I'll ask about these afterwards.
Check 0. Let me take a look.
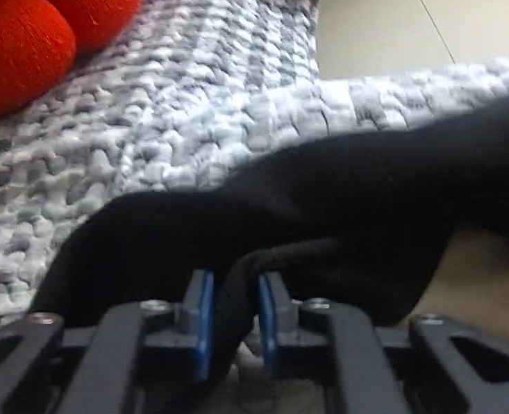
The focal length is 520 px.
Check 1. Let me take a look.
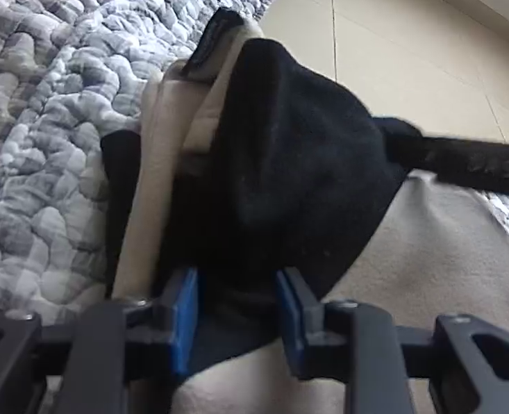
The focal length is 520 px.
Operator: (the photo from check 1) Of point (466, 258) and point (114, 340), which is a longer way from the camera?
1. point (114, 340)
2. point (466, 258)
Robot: 2.
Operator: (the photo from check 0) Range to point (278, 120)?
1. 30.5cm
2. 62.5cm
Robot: 1.
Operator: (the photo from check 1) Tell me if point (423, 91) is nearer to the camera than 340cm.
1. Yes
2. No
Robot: 1.
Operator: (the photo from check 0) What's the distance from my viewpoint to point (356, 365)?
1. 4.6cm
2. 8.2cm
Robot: 2.
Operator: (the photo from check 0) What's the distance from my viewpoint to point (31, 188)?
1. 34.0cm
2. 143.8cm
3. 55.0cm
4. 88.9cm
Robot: 1.
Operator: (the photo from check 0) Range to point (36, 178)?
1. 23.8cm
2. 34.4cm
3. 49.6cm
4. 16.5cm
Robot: 2.
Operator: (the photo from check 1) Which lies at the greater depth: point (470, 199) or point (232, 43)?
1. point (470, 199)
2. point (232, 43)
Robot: 1.
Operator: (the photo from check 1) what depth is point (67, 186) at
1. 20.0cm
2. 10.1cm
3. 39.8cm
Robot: 1.
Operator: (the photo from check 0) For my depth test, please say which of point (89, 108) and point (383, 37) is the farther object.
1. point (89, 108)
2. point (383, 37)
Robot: 2.
